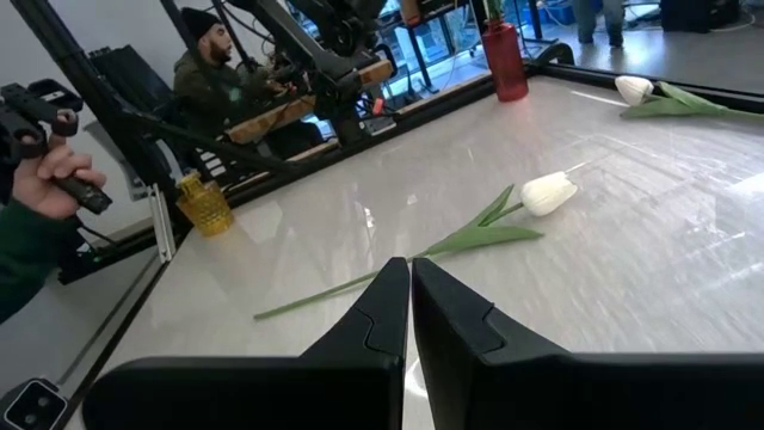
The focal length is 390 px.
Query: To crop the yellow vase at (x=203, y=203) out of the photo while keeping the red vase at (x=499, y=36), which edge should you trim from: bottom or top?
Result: bottom
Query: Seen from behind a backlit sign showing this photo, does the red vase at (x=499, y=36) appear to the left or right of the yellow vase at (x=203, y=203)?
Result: left
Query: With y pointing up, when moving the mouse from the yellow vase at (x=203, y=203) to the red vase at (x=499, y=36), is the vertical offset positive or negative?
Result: positive
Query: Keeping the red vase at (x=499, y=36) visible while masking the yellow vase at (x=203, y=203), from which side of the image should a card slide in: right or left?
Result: left
